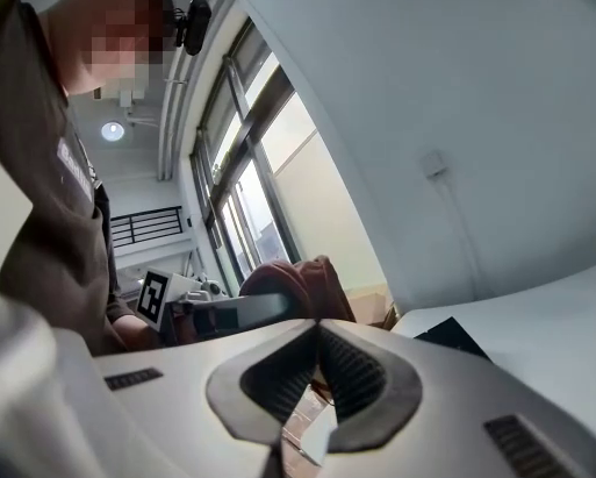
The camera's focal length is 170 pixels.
Work out which of the phone near (452, 339) and point (212, 92) is closer to the camera.
Answer: The phone near (452, 339)
Tell me which of point (332, 362) and point (440, 207) is more distant from the lens.
Answer: Point (440, 207)
What depth does the camera see point (430, 138) at (cm)?
Answer: 46.3 centimetres
What is the direct line distance between point (332, 362) and point (430, 138) (cm)?
Answer: 71.6 centimetres
